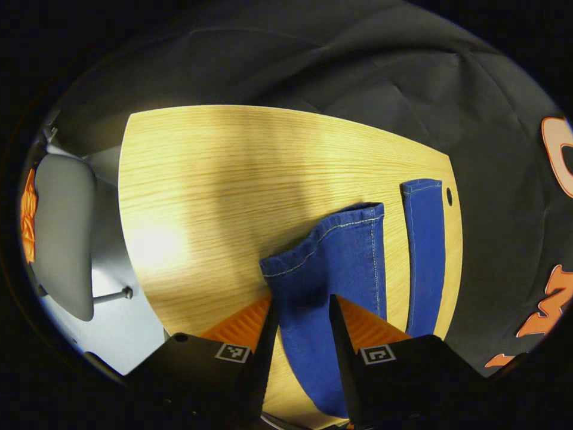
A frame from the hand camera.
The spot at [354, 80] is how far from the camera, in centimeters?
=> 52.2
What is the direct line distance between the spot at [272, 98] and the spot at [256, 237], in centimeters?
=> 75.5
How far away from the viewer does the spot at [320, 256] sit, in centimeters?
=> 17.3
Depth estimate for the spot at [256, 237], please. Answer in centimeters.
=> 15.5
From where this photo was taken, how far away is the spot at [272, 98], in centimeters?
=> 65.1
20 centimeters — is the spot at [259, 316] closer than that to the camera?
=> Yes.
